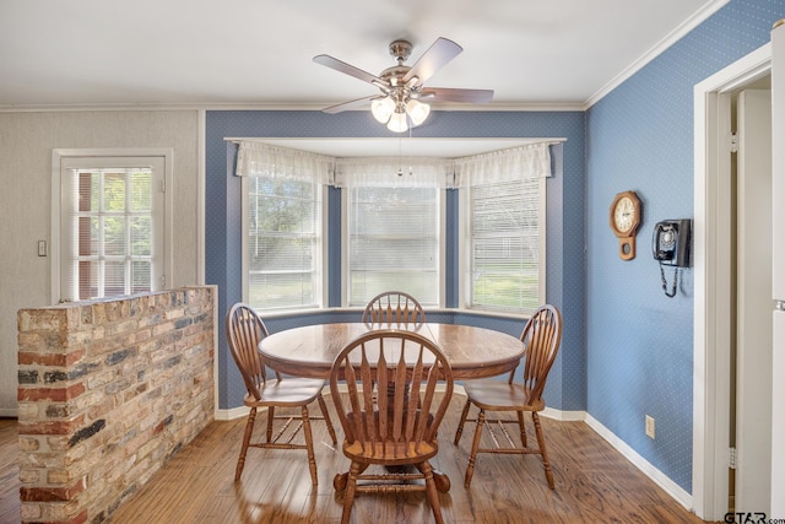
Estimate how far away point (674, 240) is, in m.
2.117
